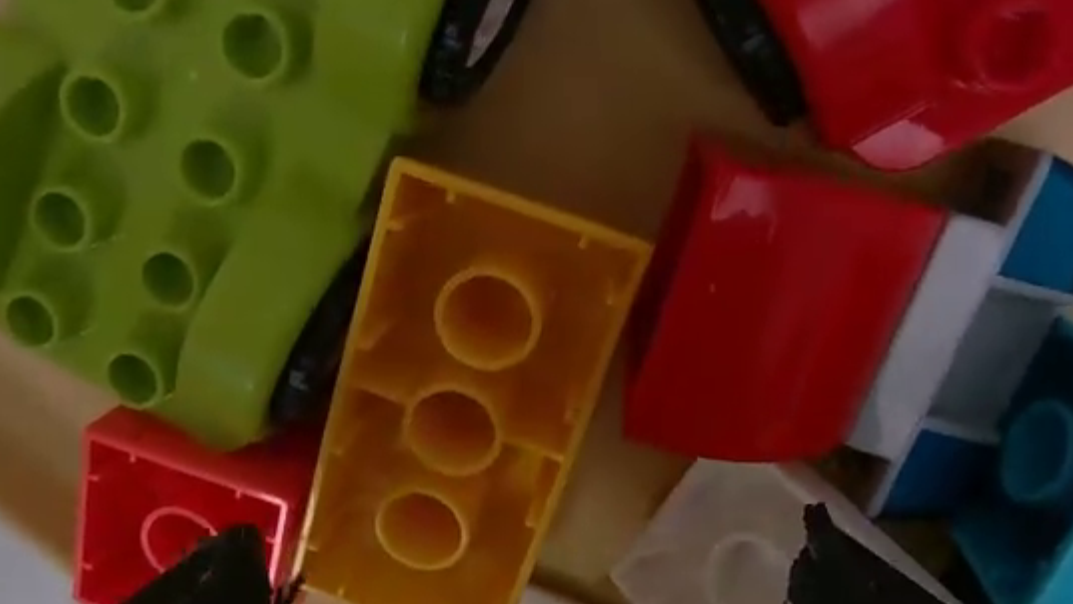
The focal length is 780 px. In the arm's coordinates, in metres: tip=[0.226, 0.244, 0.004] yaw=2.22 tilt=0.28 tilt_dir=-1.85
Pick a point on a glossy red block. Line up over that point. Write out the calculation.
Glossy red block: pixel (776, 303)
Going straight down, the gripper lands at: (536, 535)
Offset right in the picture: about 0.028 m
Offset up in the picture: about 0.033 m
Picture right, in the arm's axes = (cos(yaw), sin(yaw)) = (cos(2.22), sin(2.22)) = (-0.605, 0.797)
Picture up, in the arm's axes = (-sin(yaw), cos(yaw)) = (-0.797, -0.605)
Move = offset right * picture right + offset up * picture up = 0.028 * (-0.605, 0.797) + 0.033 * (-0.797, -0.605) = (-0.043, 0.002) m
New position = tip + move = (0.226, 0.244) + (-0.043, 0.002) = (0.183, 0.246) m
Length of the move = sqrt((-0.043)^2 + 0.002^2) = 0.043 m
Lined up before moving (within 0.02 m)? 0.043 >= 0.02, so no
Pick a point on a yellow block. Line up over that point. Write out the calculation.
Yellow block: pixel (456, 427)
Going straight down, the gripper lands at: (536, 535)
Offset right in the picture: about -0.011 m
Offset up in the picture: about 0.013 m
Picture right, in the arm's axes = (cos(yaw), sin(yaw)) = (cos(2.22), sin(2.22)) = (-0.605, 0.797)
Picture up, in the arm's axes = (-sin(yaw), cos(yaw)) = (-0.797, -0.605)
Move = offset right * picture right + offset up * picture up = -0.011 * (-0.605, 0.797) + 0.013 * (-0.797, -0.605) = (-0.004, -0.017) m
New position = tip + move = (0.226, 0.244) + (-0.004, -0.017) = (0.222, 0.227) m
Length of the move = sqrt((-0.004)^2 + (-0.017)^2) = 0.017 m
Lined up before moving (within 0.02 m)? 0.017 < 0.02, so yes
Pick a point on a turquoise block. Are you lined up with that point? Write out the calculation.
Turquoise block: pixel (1066, 483)
Going straight down, the gripper lands at: (536, 535)
Offset right in the picture: about 0.063 m
Offset up in the picture: about 0.011 m
Picture right, in the arm's axes = (cos(yaw), sin(yaw)) = (cos(2.22), sin(2.22)) = (-0.605, 0.797)
Picture up, in the arm's axes = (-sin(yaw), cos(yaw)) = (-0.797, -0.605)
Move = offset right * picture right + offset up * picture up = 0.063 * (-0.605, 0.797) + 0.011 * (-0.797, -0.605) = (-0.047, 0.044) m
New position = tip + move = (0.226, 0.244) + (-0.047, 0.044) = (0.179, 0.288) m
Length of the move = sqrt((-0.047)^2 + 0.044^2) = 0.064 m
Lined up (within 0.02 m)? 0.064 >= 0.02, so no
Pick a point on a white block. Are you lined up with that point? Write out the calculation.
White block: pixel (726, 583)
Going straight down, the gripper lands at: (536, 535)
Offset right in the picture: about 0.025 m
Offset up in the picture: about -0.009 m
Picture right, in the arm's axes = (cos(yaw), sin(yaw)) = (cos(2.22), sin(2.22)) = (-0.605, 0.797)
Picture up, in the arm's axes = (-sin(yaw), cos(yaw)) = (-0.797, -0.605)
Move = offset right * picture right + offset up * picture up = 0.025 * (-0.605, 0.797) + (-0.009) * (-0.797, -0.605) = (-0.008, 0.025) m
New position = tip + move = (0.226, 0.244) + (-0.008, 0.025) = (0.218, 0.269) m
Length of the move = sqrt((-0.008)^2 + 0.025^2) = 0.026 m
Lined up (within 0.02 m)? 0.026 >= 0.02, so no
